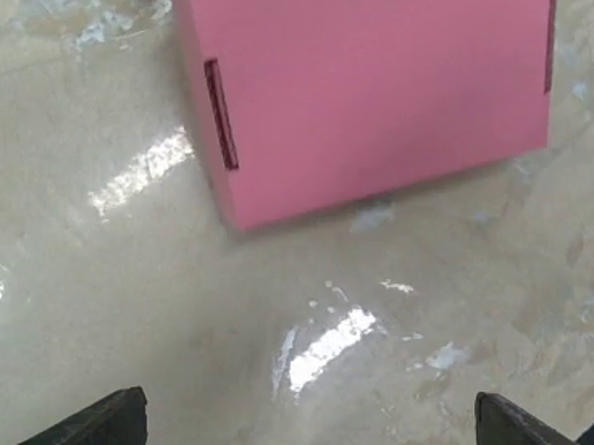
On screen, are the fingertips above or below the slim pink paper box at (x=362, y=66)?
In the image, the fingertips are below the slim pink paper box at (x=362, y=66).
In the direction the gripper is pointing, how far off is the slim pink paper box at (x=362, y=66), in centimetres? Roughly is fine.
That'd be 12 centimetres.
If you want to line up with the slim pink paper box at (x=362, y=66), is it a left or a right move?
For the slim pink paper box at (x=362, y=66), it's right.
